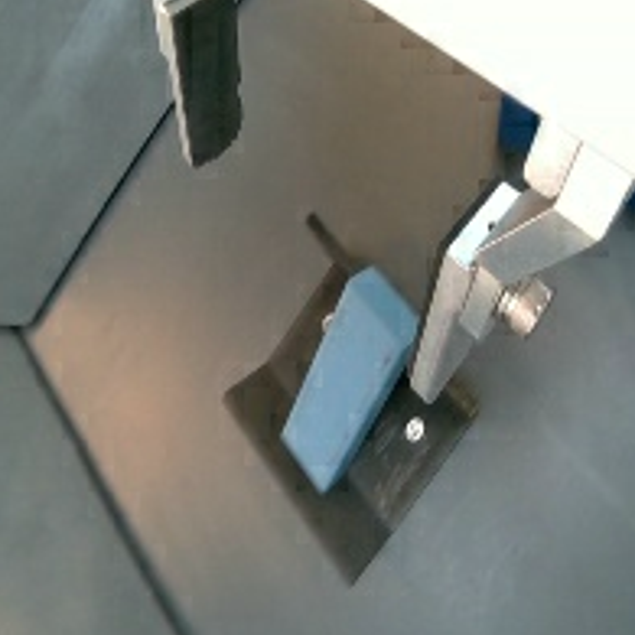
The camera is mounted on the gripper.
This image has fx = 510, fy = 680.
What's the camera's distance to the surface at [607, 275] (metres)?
About 0.313m

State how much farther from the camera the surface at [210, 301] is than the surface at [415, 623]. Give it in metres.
About 0.071m

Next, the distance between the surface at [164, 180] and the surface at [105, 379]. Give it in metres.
About 0.130m

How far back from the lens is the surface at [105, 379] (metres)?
About 0.400m

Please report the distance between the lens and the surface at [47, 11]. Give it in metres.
About 0.369m

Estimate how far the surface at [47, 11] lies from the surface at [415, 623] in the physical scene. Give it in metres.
About 0.413m

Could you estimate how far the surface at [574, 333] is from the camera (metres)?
About 0.313m

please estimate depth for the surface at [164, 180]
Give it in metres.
About 0.411m

